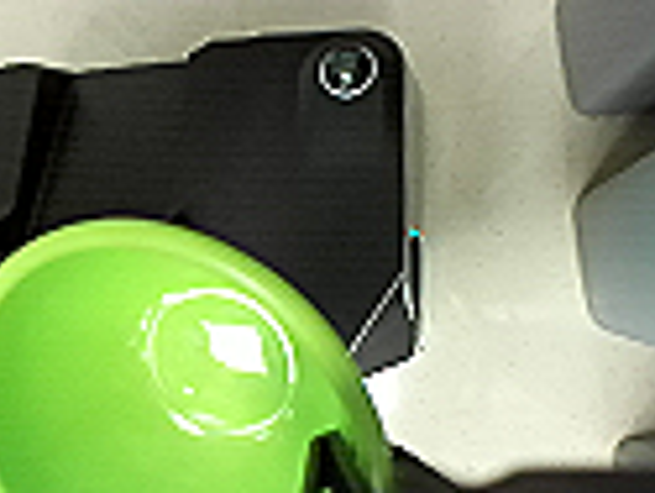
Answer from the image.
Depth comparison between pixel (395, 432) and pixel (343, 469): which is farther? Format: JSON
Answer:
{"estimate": "pixel (395, 432)"}
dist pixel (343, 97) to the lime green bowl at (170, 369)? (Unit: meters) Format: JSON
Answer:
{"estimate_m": 0.360}
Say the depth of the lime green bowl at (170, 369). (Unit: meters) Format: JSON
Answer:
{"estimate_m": 0.158}
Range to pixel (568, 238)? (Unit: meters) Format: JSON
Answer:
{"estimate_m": 0.699}
